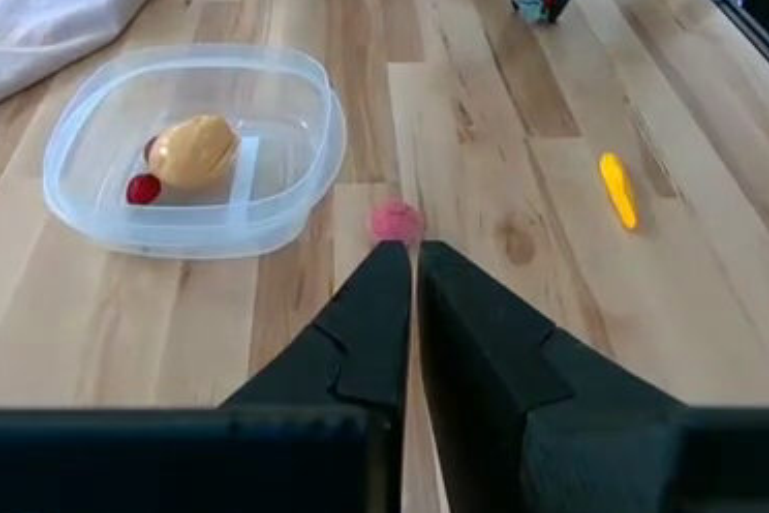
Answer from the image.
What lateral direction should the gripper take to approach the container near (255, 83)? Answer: left
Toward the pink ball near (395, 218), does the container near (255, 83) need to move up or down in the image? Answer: down
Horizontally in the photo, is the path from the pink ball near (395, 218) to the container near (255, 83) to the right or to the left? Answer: left
